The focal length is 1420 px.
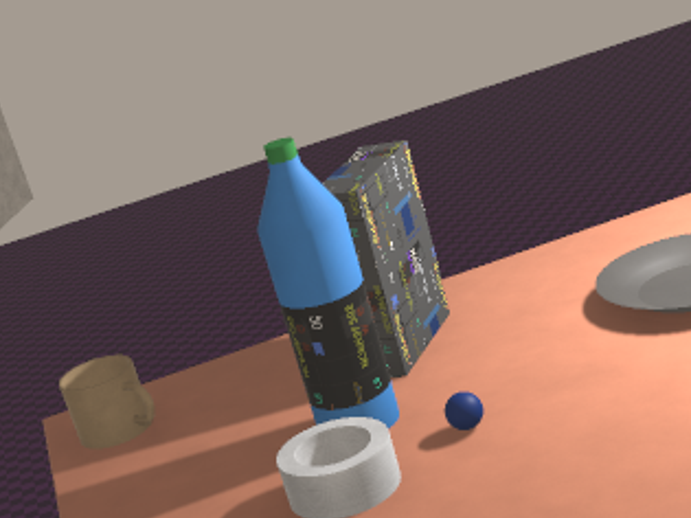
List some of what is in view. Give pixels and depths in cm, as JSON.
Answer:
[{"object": "mug", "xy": [106, 404], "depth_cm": 158.2}, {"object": "bottle", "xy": [323, 295], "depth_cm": 139.6}, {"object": "plate", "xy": [689, 271], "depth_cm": 162.6}]

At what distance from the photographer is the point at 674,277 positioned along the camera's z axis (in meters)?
1.620

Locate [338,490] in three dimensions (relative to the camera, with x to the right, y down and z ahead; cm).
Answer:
(-0.6, 21.3, 130.1)

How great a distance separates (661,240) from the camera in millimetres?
1679

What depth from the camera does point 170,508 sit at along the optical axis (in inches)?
55.92

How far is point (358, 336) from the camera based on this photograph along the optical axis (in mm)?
1420

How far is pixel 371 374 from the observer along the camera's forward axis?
1.436 m

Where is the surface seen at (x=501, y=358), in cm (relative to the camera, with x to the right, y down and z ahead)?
(17.0, 10.9, 154.7)

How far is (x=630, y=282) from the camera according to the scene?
162.8cm

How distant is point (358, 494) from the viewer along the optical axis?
130.6 centimetres

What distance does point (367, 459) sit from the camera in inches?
51.30
